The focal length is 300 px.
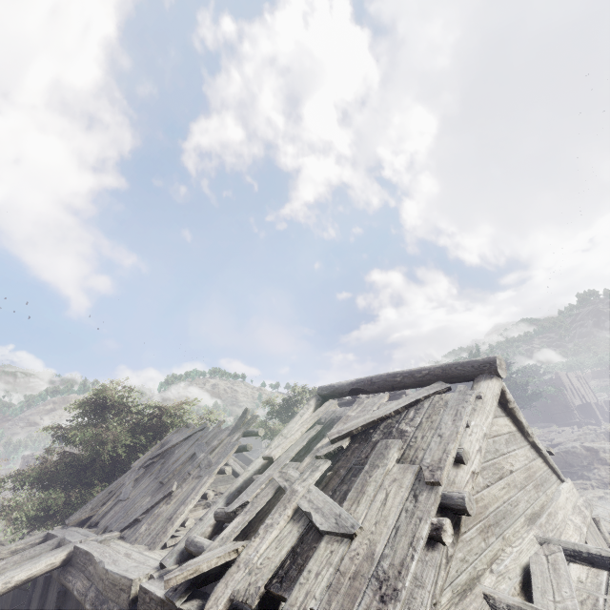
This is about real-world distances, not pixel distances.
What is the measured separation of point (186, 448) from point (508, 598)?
1099 centimetres

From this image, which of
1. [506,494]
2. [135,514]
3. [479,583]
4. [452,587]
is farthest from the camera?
[135,514]

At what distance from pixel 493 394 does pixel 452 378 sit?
1001 millimetres

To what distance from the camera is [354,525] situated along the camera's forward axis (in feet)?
11.5

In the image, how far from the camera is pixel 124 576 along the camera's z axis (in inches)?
208

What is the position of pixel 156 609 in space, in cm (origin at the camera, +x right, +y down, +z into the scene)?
(-203, 417, 418)

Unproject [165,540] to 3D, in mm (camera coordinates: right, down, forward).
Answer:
(-3210, 5423, 7012)

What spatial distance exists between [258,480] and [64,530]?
9632 millimetres

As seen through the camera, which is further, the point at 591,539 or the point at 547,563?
the point at 591,539

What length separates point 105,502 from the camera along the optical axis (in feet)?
37.5

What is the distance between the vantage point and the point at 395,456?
4.44 meters

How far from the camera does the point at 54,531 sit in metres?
10.5

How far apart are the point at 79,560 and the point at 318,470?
6.85 metres

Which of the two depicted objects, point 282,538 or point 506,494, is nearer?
point 282,538

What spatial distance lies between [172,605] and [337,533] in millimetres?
2456

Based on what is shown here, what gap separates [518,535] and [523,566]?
0.77m

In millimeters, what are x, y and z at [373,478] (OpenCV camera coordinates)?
(928, 2368, 4152)

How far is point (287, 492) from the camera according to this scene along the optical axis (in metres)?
4.79

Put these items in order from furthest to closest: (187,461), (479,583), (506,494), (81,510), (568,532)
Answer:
(81,510)
(187,461)
(568,532)
(506,494)
(479,583)

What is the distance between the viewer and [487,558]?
3.84 metres

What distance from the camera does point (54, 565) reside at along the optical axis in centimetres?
745

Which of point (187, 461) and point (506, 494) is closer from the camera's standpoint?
point (506, 494)

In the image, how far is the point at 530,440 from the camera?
649 cm
